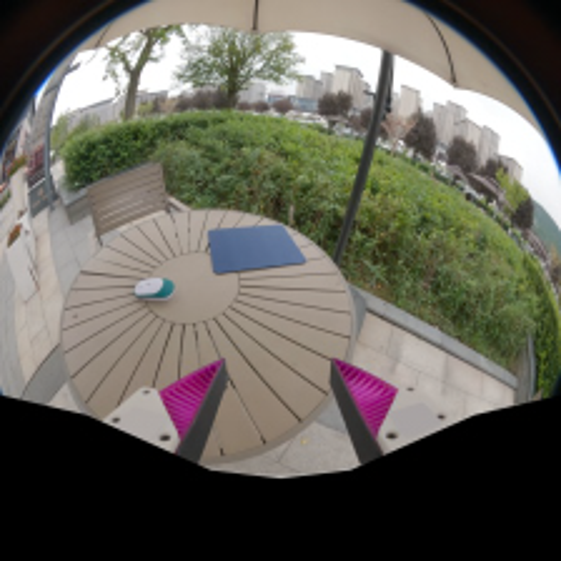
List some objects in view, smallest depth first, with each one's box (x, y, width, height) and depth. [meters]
- white and teal computer mouse: [135, 278, 40, 23]; 0.419 m
- blue mouse pad: [208, 225, 98, 48]; 0.627 m
- brown slatted chair: [88, 163, 100, 82]; 0.839 m

